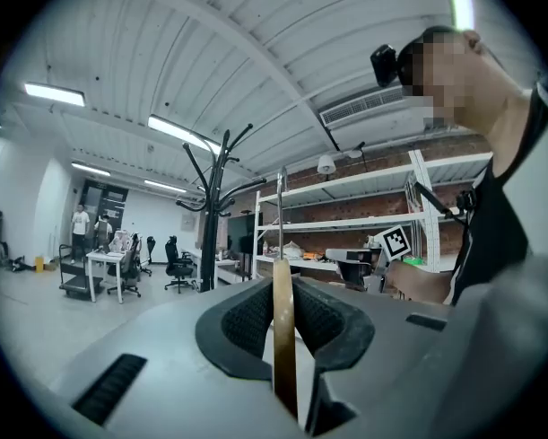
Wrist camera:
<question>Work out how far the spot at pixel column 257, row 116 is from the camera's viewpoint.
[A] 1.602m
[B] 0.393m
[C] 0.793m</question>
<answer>A</answer>
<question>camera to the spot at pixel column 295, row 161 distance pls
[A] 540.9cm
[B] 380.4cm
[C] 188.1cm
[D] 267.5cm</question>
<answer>D</answer>
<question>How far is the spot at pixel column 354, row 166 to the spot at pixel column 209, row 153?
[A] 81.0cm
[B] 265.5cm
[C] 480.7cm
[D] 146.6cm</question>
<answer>B</answer>
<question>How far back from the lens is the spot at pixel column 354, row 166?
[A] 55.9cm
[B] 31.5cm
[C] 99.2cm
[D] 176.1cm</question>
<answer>D</answer>
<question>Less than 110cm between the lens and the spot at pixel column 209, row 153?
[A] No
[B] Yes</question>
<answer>A</answer>
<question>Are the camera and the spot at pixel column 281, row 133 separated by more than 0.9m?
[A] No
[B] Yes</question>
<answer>B</answer>
